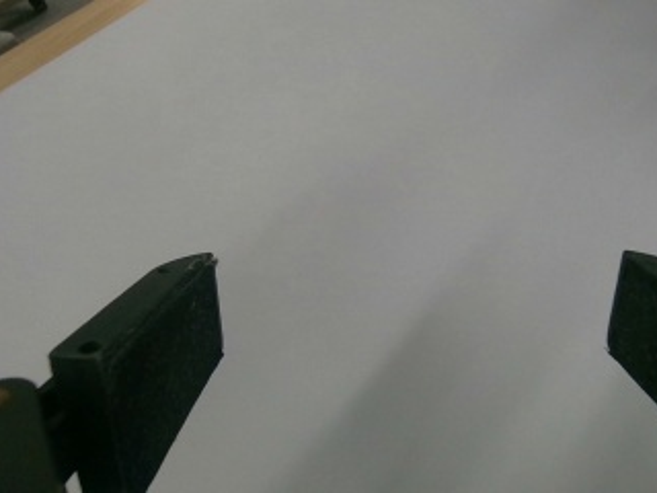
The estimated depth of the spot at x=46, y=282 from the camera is 21.6 cm.
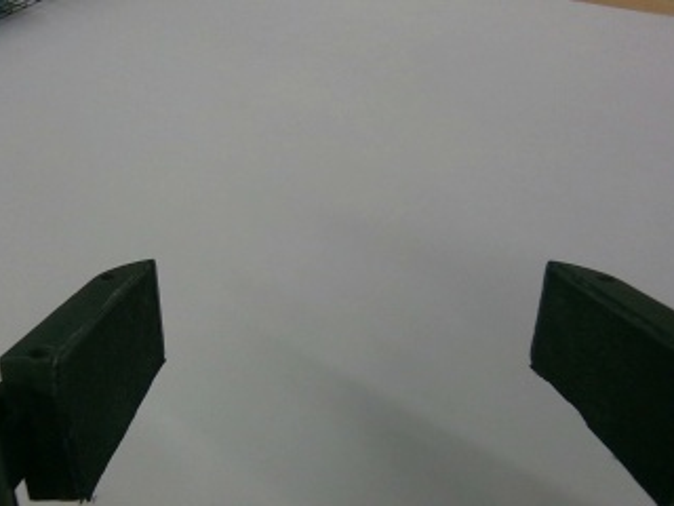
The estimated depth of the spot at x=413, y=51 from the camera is 29.3 cm.
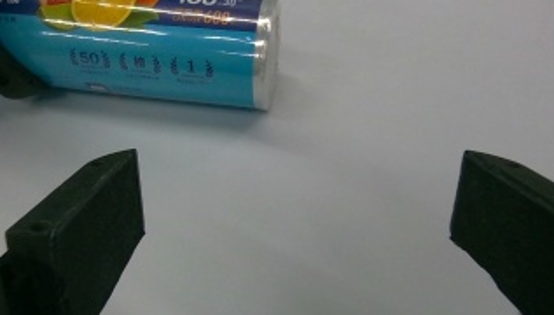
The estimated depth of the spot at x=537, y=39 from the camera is 27.6 cm.
